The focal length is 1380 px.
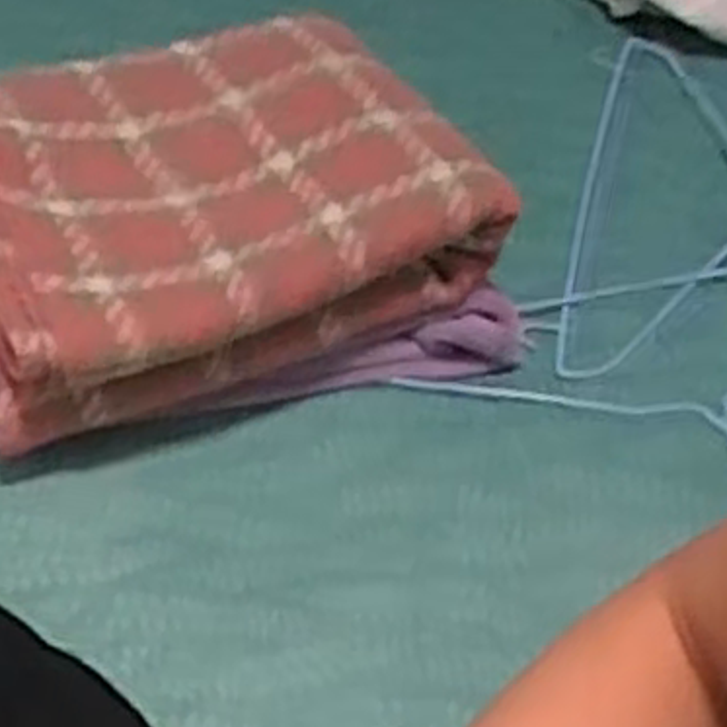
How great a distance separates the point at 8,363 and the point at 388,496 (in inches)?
8.50

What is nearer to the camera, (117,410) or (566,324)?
(117,410)

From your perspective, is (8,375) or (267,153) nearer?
(8,375)

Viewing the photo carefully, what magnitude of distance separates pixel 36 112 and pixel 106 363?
0.20 meters

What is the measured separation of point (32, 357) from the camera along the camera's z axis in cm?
71.4

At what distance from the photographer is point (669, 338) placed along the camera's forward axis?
0.88 m

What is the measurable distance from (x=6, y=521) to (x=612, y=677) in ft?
1.36

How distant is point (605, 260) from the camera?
3.063ft

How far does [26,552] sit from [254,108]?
1.018 ft

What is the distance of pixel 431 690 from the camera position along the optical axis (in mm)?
674

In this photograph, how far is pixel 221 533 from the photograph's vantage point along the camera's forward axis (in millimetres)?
757

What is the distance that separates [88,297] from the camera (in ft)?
2.43

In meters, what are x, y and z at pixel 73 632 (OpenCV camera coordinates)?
(-0.144, 0.134, 0.689)

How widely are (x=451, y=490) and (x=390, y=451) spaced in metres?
0.04

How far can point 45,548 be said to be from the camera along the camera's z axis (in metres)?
0.74

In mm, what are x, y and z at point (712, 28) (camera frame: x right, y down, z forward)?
(306, -294, 1205)

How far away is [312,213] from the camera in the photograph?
80.3 cm

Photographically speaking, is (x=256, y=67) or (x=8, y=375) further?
(x=256, y=67)

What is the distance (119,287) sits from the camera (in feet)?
2.46

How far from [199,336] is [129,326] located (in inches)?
1.50

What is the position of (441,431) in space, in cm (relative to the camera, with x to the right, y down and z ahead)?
(4.6, 4.0, 81.1)
